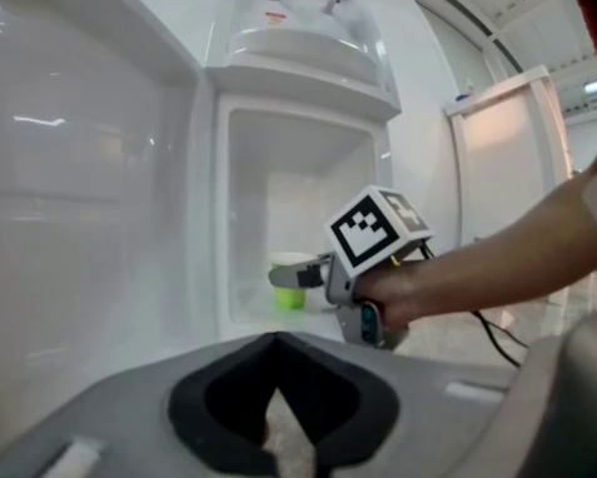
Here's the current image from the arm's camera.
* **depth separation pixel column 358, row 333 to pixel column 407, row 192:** 50.5 cm
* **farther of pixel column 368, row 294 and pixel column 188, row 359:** pixel column 368, row 294
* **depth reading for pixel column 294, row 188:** 41.4 cm
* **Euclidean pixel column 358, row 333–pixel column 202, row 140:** 27.4 cm
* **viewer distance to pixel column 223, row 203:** 20.9 cm
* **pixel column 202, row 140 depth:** 17.7 cm
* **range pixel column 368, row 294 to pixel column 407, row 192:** 67.1 cm
